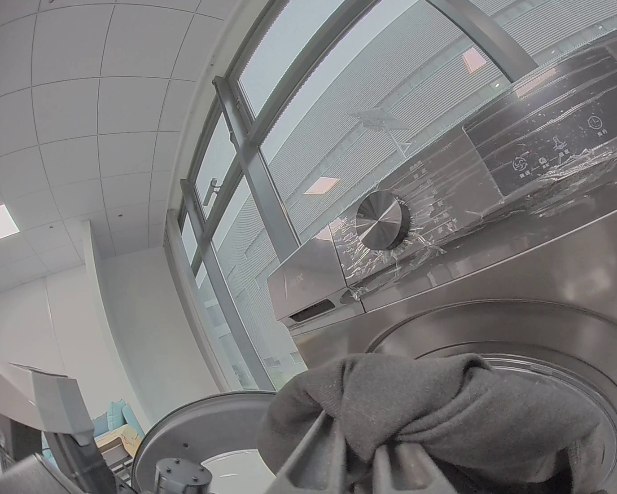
The offset in depth of the spot at (179, 337) relative to the spot at (534, 106) is 3.17 m.
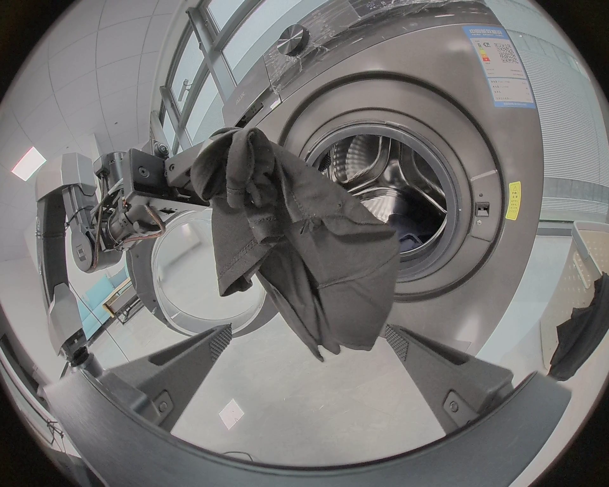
The offset in depth of the spot at (415, 299) relative to the spot at (444, 267) is 0.08 m.
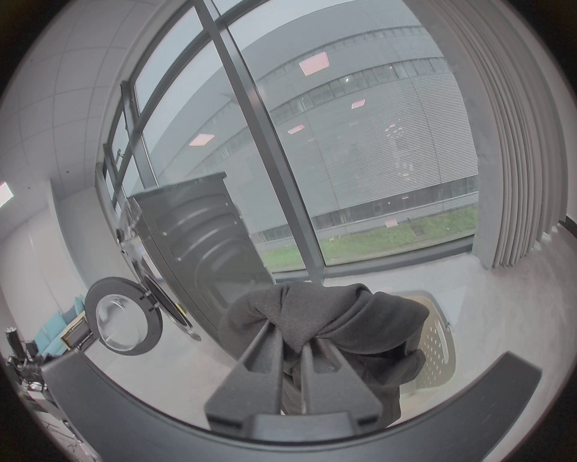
The offset in depth of the spot at (239, 127) relative to the spot at (225, 214) is 0.28 m.
